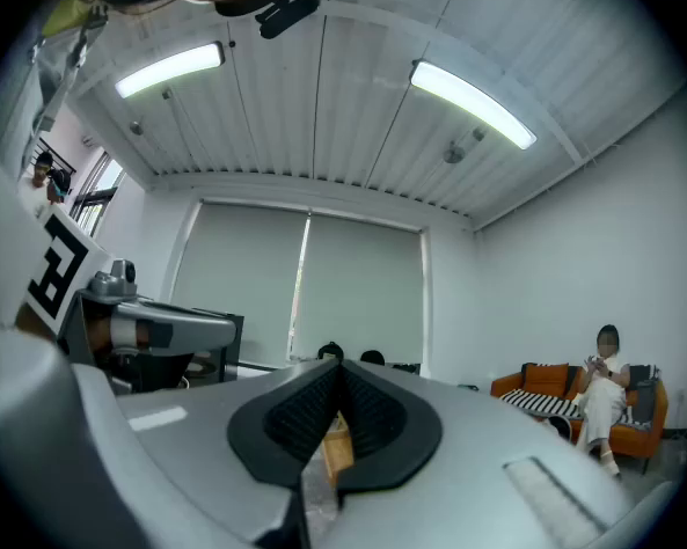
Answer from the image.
Tell me which of pixel 403,298 and pixel 373,357 sits nearer to the lens.
Options: pixel 373,357 | pixel 403,298
pixel 373,357
Check if pixel 399,125 is closer to camera than pixel 293,339.
Options: No | Yes
Yes
How far does the camera sit from pixel 462,250?
Options: 4.2 m | 2.6 m
2.6 m
Quick one: depth of pixel 268,326?
Options: 3.1 m | 2.0 m
2.0 m
Estimate the camera's range to pixel 472,264.
Options: 0.6 m | 5.4 m | 2.5 m | 1.2 m
2.5 m
Please estimate how far pixel 373,357 lies from pixel 403,298.
Options: 0.9 m | 1.9 m
0.9 m
